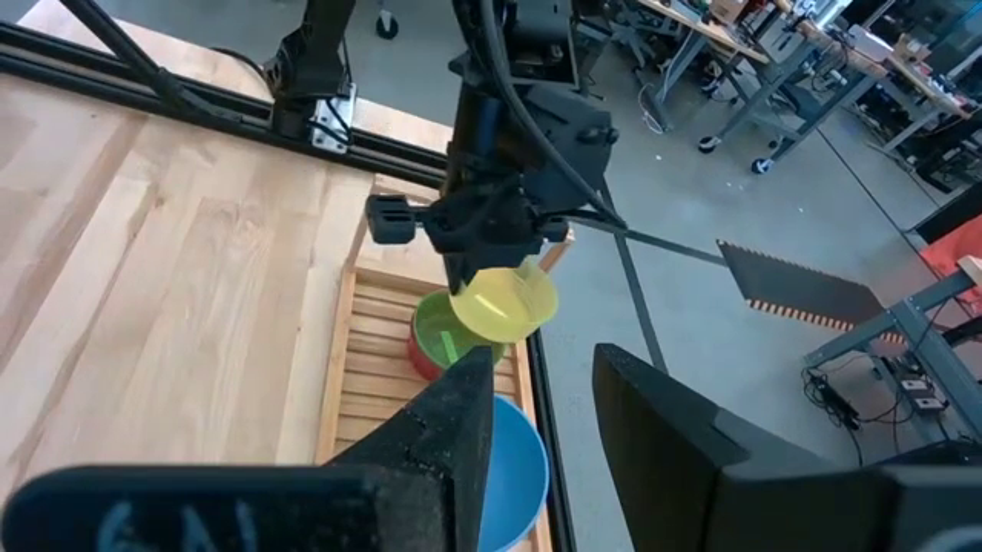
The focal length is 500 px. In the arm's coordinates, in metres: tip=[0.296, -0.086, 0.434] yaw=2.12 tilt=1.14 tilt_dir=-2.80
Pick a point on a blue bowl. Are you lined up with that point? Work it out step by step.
Blue bowl: pixel (516, 488)
Where the gripper would land if lowered straight down: below the picture
Gap right in the picture ≈ 0.156 m
Gap up in the picture ≈ 0.099 m
Picture right, in the arm's axes = (cos(yaw), sin(yaw)) = (cos(2.12), sin(2.12)) = (-0.522, 0.853)
Picture up, in the arm's axes = (-sin(yaw), cos(yaw)) = (-0.853, -0.522)
Move = gap right × picture right + gap up × picture up = 0.156 × (-0.522, 0.853) + 0.099 × (-0.853, -0.522) = (-0.166, 0.081) m
Goal = tip + move = (0.296, -0.086) + (-0.166, 0.081) = (0.130, -0.005) m
Distance to move = √((-0.166)² + 0.081²) = 0.185 m
Lined up (within 0.02 m)? 0.185 ≥ 0.02, so no
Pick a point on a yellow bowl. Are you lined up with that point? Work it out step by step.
Yellow bowl: pixel (507, 304)
Where the gripper would land if lowered straight down: below the picture
Gap right in the picture ≈ 0.137 m
Gap up in the picture ≈ 0.285 m
Picture right, in the arm's axes = (cos(yaw), sin(yaw)) = (cos(2.12), sin(2.12)) = (-0.522, 0.853)
Picture up, in the arm's axes = (-sin(yaw), cos(yaw)) = (-0.853, -0.522)
Move = gap right × picture right + gap up × picture up = 0.137 × (-0.522, 0.853) + 0.285 × (-0.853, -0.522) = (-0.315, -0.032) m
Goal = tip + move = (0.296, -0.086) + (-0.315, -0.032) = (-0.019, -0.118) m
Distance to move = √((-0.315)² + (-0.032)²) = 0.317 m
Lined up (within 0.02 m)? 0.317 ≥ 0.02, so no
